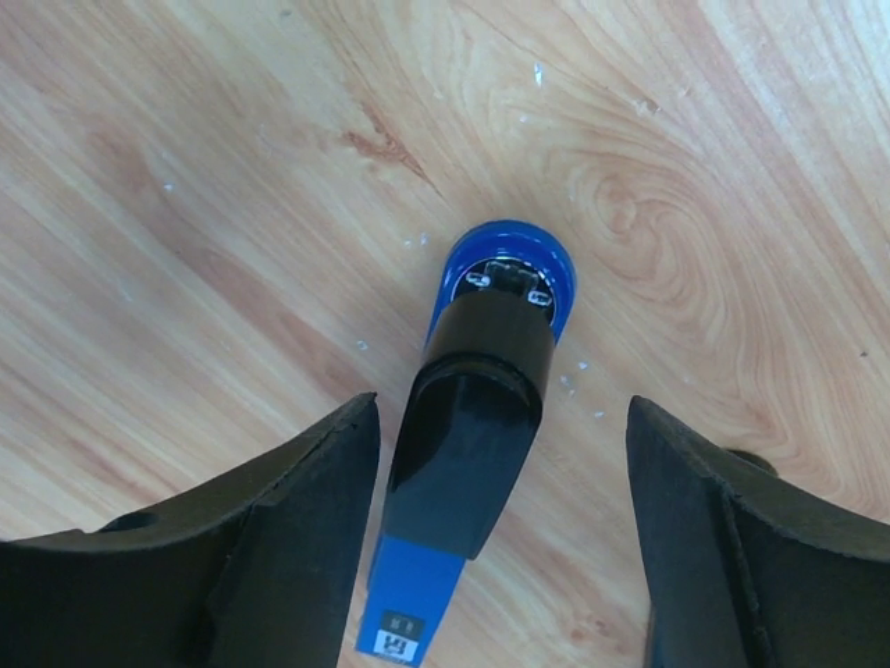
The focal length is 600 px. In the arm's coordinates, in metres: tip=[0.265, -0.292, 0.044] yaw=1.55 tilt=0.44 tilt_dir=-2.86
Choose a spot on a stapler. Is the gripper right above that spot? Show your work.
Stapler: pixel (476, 404)
Spot straight below the gripper: (503, 410)
Error right in the image ≈ -0.001 m
Error up in the image ≈ 0.018 m
Image right, in the arm's axes = (cos(yaw), sin(yaw)) = (cos(1.55), sin(1.55)) = (0.021, 1.000)
Image up, in the arm's axes = (-sin(yaw), cos(yaw)) = (-1.000, 0.021)
Move = error right * image right + error up * image up = -0.001 * (0.021, 1.000) + 0.018 * (-1.000, 0.021) = (-0.018, -0.001) m
Goal = tip + move = (0.265, -0.292) + (-0.018, -0.001) = (0.247, -0.293) m
Distance to move = sqrt((-0.018)^2 + (-0.001)^2) = 0.018 m
Lined up (within 0.02 m)? 0.018 < 0.02, so yes
